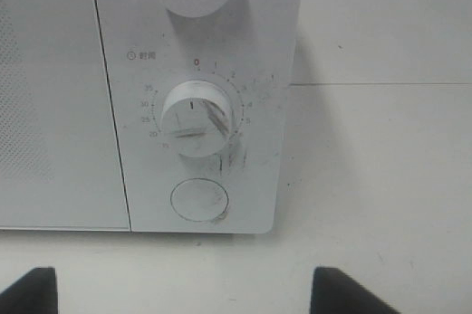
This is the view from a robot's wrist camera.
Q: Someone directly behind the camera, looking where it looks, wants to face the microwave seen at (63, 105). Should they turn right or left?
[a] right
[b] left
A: [b]
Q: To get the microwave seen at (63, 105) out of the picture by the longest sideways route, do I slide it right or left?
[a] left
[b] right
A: [b]
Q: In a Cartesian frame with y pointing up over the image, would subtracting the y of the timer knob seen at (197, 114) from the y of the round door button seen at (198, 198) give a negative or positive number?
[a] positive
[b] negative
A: [b]
